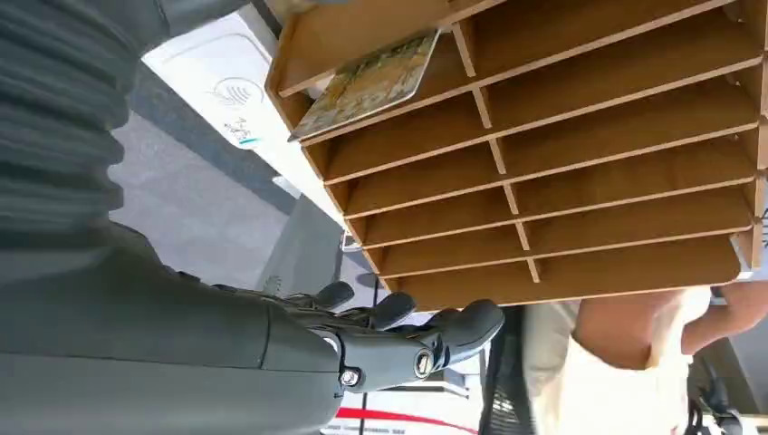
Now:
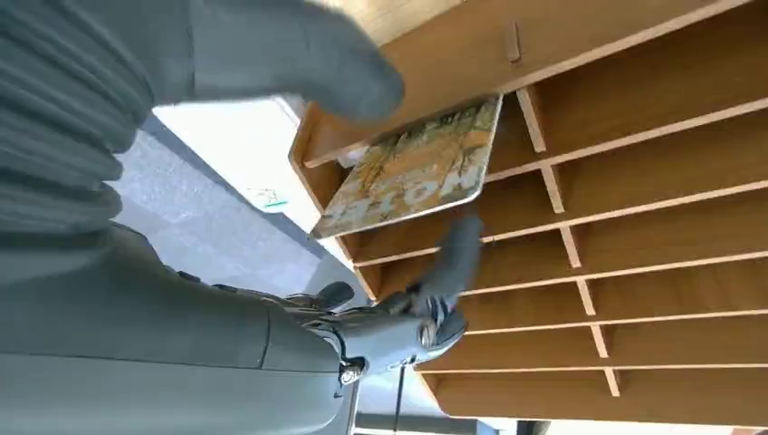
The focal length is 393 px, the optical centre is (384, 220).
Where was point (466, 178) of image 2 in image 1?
[407, 86]
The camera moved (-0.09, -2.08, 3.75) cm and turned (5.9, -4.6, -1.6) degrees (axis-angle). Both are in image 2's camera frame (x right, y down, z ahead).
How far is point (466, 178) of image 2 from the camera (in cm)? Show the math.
In image 1: (407, 86)
Lens distortion: small
Without the rotation = (407, 86) rotated by (-5.9, 4.6, 1.6) degrees = (441, 130)
Shift in y = 130 - 178 = -48 px
Pixels from centre = 130 - 220 = -90 px
Depth = (focal length * move down - pixels from centre * move ahead) / shift = (393 * (-2.08) - (-90) * 3.75) / (-48) = (-817.44 - (-337.5)) / (-48) = -479.94 / (-48) = 10.0 cm
